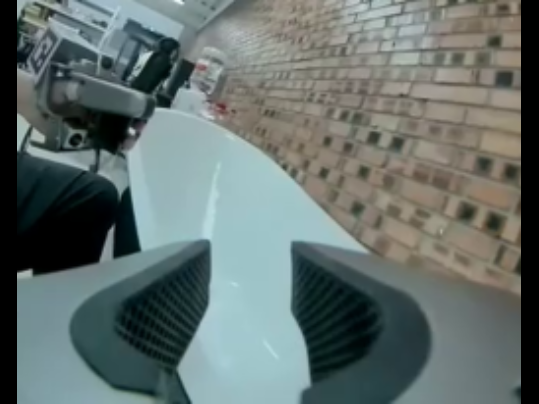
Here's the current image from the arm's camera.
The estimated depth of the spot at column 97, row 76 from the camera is 215 millimeters.
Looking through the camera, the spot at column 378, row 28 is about 748 millimeters away.
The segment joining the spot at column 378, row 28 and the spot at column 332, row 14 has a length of 364 millimeters.
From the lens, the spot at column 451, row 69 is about 540 millimeters away.
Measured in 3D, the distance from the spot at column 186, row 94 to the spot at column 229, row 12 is 1920 millimeters.
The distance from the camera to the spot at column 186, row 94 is 1824 millimeters.
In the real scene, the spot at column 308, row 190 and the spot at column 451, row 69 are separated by 652 millimeters, point to point.
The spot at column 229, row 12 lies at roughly 2594 millimeters from the camera.
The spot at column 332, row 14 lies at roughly 960 millimeters from the camera.
